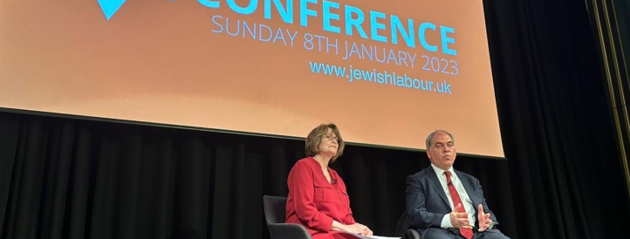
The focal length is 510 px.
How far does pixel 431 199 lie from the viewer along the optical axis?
2.65m

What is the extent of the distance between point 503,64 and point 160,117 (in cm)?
276

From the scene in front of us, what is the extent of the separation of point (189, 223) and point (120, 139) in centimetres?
58

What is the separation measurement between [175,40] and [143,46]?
175mm

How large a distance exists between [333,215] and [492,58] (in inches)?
94.3

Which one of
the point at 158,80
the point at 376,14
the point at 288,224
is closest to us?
the point at 288,224

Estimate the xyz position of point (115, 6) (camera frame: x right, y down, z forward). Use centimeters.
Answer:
(-103, -58, 263)

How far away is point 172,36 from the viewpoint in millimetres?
2712

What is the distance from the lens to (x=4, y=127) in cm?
245

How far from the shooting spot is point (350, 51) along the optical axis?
3.26m

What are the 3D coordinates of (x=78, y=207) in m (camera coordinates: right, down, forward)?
(-1.17, 0.43, 2.51)

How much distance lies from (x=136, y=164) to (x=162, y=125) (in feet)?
0.90

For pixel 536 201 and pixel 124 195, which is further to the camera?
pixel 536 201

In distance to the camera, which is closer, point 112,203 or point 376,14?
point 112,203

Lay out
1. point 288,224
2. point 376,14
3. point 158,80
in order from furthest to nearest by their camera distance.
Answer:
point 376,14
point 158,80
point 288,224

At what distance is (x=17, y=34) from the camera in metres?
2.37

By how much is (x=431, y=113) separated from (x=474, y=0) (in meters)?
1.15

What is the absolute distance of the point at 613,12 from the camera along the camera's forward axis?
427cm

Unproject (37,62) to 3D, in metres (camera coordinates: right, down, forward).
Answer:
(-1.31, -0.27, 2.38)

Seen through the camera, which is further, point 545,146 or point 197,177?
point 545,146

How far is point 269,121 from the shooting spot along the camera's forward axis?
286cm

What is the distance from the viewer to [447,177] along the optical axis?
2.76 metres

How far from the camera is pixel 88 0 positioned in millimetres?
2580
